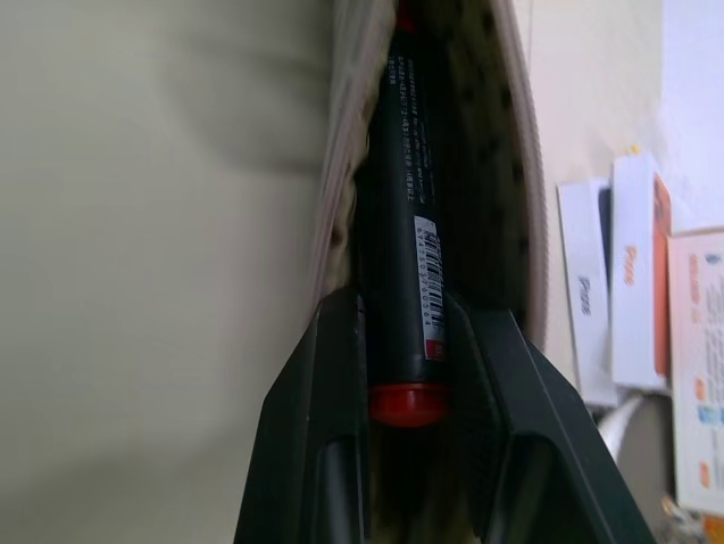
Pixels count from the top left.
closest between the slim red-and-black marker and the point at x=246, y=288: The slim red-and-black marker.
